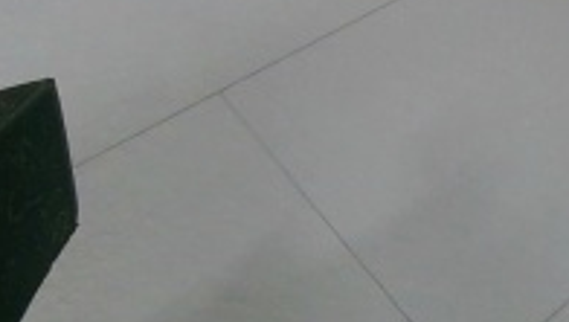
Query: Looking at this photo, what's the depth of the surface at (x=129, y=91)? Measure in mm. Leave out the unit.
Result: 163
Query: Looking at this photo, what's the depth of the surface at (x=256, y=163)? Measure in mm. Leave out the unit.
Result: 154
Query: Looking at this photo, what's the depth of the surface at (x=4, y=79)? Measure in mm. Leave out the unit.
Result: 164
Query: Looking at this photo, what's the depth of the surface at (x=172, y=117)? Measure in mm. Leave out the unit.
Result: 160
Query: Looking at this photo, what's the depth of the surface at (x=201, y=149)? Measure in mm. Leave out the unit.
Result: 155
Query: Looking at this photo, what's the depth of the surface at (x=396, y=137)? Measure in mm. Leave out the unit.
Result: 160
